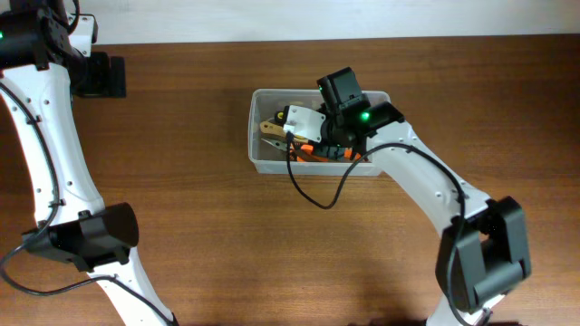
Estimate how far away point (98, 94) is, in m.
0.64
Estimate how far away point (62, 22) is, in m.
0.55
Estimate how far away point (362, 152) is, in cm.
62.0
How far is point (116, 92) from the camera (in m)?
0.66
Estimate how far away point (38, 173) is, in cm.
46.0
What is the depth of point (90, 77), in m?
0.63
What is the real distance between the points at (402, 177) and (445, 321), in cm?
24.0
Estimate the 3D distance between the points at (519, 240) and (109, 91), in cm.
60.0
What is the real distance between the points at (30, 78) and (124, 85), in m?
0.21
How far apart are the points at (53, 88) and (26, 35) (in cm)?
6.0
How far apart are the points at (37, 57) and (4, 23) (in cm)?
5.0
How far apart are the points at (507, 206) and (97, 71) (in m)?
0.60
